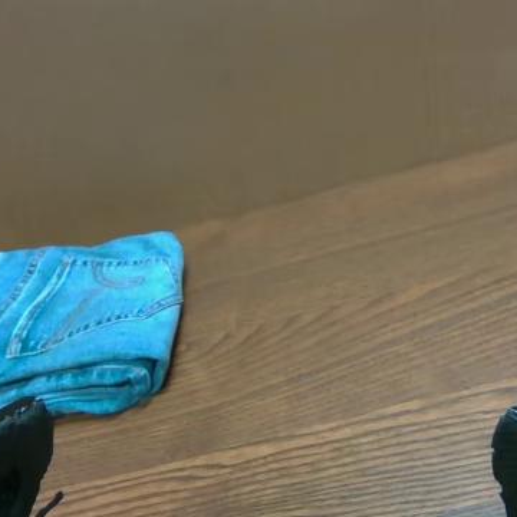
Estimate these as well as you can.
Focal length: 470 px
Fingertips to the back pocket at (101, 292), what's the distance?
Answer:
0.359 m
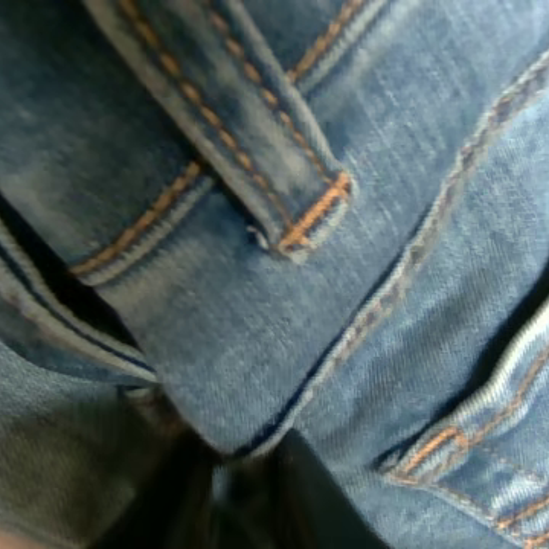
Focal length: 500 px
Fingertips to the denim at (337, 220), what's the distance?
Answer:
0.047 m
